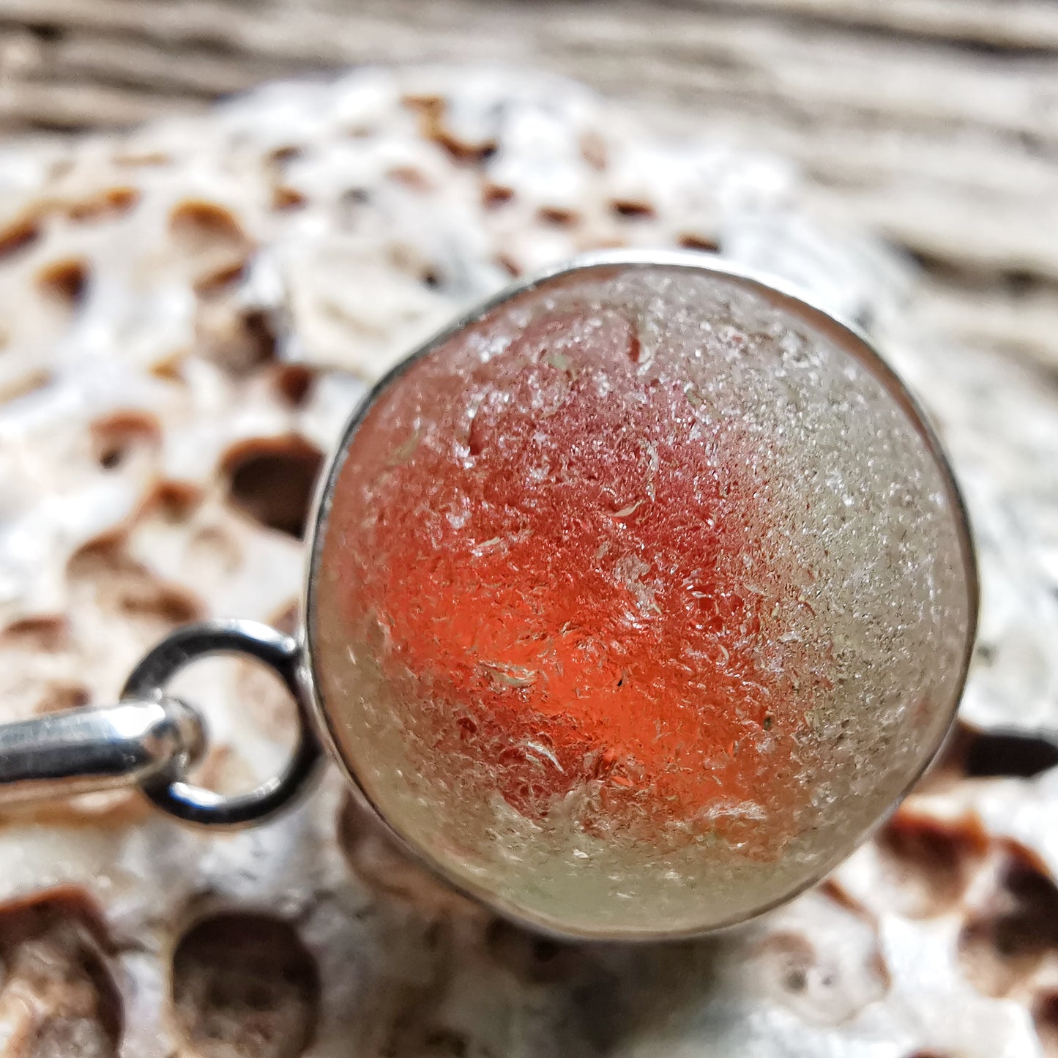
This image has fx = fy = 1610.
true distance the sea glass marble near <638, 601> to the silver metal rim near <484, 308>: 0.3 inches
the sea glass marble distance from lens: 1.4 inches
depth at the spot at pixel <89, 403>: 1.8 inches
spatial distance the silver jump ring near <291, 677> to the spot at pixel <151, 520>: 0.3 inches
